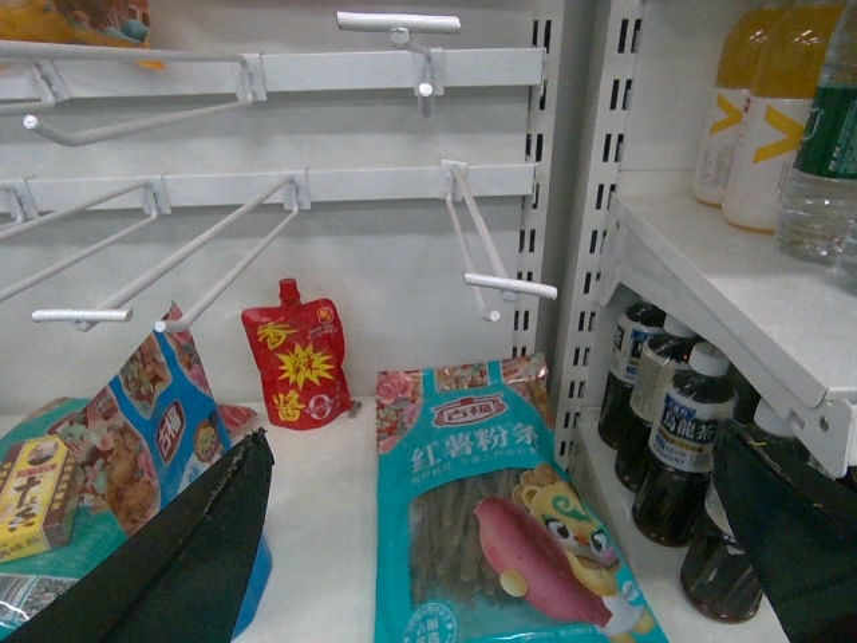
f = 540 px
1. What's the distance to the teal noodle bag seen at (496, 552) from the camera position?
about 40.6 centimeters
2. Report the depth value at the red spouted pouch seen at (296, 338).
about 55.8 centimeters
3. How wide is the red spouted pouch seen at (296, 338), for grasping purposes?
about 9.3 centimeters
